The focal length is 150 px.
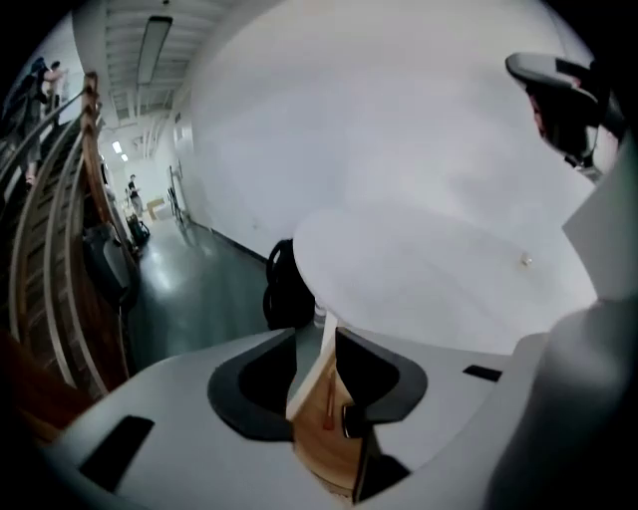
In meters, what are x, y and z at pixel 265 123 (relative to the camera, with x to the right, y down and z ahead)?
(-0.283, -0.776, 0.673)

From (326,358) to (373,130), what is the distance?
74.0cm

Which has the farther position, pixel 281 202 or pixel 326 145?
pixel 281 202

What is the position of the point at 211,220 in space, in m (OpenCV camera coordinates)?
(-1.308, -0.463, 1.667)

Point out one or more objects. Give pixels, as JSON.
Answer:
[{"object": "open light-wood drawer", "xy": [328, 442]}, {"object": "round white bench", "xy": [420, 268]}]

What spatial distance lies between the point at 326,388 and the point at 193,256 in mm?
1977

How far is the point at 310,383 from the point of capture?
21.4 cm

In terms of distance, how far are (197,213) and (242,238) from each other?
1.24 meters

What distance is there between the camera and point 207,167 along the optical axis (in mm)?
1195

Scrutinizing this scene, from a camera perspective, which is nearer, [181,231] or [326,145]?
[326,145]

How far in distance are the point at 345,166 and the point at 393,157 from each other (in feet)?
0.68

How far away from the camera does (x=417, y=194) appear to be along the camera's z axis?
19.32 inches

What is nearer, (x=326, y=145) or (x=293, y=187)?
(x=326, y=145)

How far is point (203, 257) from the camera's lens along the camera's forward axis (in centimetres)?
153.6

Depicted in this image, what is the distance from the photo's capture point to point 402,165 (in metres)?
0.47

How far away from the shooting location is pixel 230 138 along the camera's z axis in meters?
0.86

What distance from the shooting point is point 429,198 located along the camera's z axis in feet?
1.55

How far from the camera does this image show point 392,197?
0.55 meters
